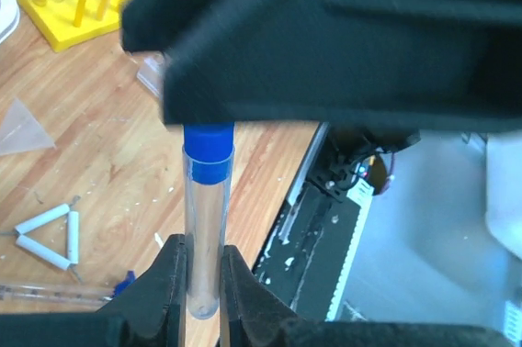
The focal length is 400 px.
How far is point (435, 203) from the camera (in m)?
0.69
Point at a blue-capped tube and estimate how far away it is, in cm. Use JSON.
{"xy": [209, 139], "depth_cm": 9.4}
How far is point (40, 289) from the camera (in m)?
0.38
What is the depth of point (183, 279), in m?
0.11
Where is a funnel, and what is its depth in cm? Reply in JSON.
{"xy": [22, 136], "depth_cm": 39.6}
